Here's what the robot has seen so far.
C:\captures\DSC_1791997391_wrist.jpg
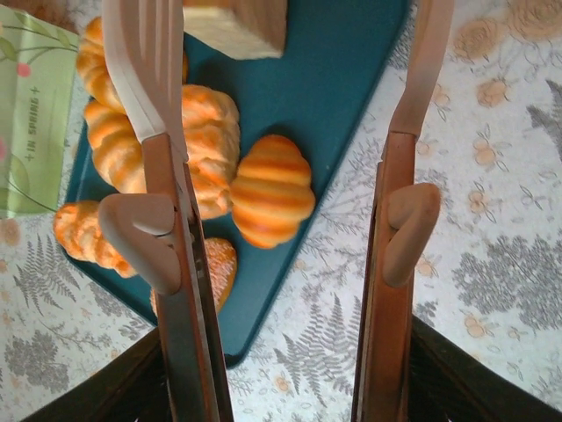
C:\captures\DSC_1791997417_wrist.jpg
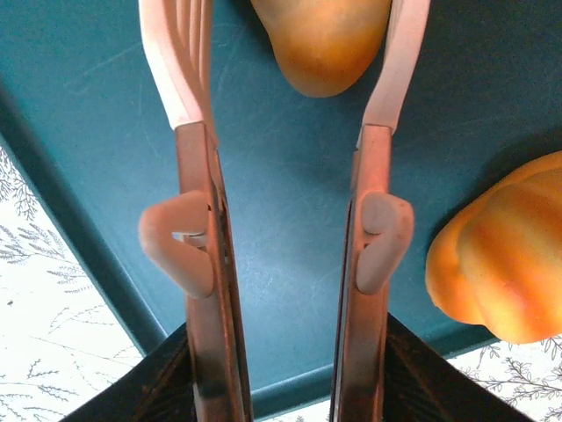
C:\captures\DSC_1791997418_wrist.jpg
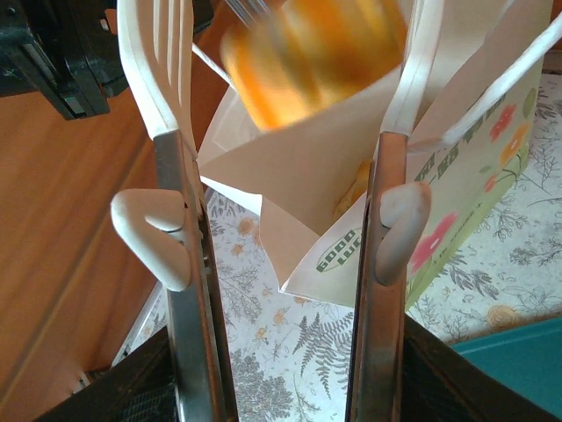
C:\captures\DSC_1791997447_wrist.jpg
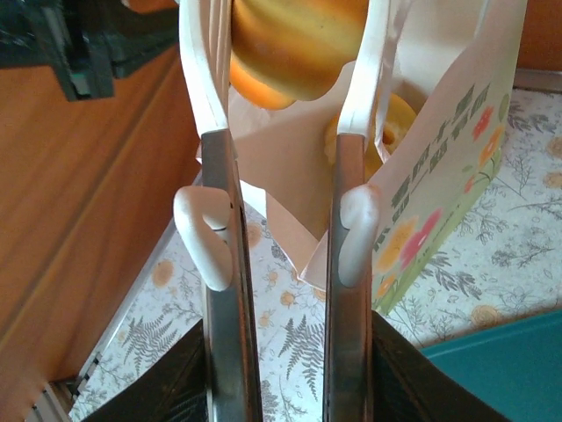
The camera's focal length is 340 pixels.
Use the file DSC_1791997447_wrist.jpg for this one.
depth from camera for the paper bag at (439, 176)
0.252 m from the camera.
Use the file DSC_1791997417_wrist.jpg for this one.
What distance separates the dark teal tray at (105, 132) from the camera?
Close to 0.151 m.
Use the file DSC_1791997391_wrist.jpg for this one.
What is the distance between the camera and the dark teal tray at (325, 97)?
I'd say 0.277 m.
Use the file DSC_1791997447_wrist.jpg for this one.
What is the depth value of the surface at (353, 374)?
Approximately 0.075 m.
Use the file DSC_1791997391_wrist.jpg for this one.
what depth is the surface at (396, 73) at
Roughly 0.260 m from the viewpoint.
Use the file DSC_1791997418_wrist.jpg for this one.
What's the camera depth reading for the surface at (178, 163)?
Depth: 0.087 m.
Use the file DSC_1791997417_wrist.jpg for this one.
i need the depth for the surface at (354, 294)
Estimated at 0.075 m.
